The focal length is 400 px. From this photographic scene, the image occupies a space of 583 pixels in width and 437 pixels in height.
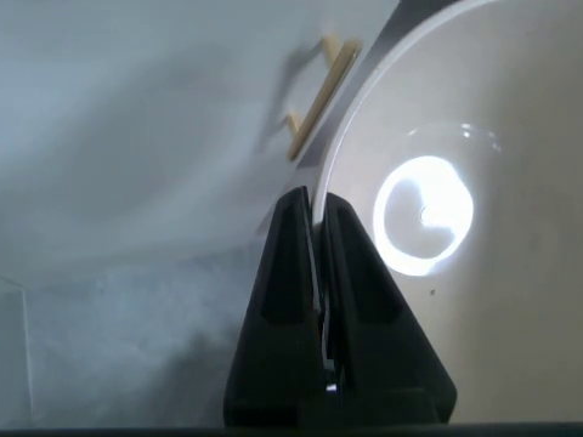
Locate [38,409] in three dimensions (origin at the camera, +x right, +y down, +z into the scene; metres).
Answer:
(-0.457, 0.346, 0.699)

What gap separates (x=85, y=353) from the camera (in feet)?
2.45

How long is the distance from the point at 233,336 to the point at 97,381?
0.27 meters

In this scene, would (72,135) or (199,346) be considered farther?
(199,346)

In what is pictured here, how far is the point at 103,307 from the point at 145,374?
155mm

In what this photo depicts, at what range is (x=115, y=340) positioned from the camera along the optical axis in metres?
0.77

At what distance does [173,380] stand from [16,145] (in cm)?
59.6

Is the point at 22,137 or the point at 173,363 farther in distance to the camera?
the point at 173,363

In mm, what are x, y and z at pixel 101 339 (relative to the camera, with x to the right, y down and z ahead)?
(-371, 236, 763)

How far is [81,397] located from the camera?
0.72m

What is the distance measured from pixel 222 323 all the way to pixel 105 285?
0.824ft

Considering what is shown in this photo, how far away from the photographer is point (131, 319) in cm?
79.0

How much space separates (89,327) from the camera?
762mm

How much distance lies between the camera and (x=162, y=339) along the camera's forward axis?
79.5 centimetres

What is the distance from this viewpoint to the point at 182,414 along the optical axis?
30.02 inches

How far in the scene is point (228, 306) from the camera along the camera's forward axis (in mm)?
855

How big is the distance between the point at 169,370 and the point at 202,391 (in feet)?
0.25

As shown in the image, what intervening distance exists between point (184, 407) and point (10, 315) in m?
0.36

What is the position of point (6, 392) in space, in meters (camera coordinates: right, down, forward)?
(-0.453, 0.277, 0.614)

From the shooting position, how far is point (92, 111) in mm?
308
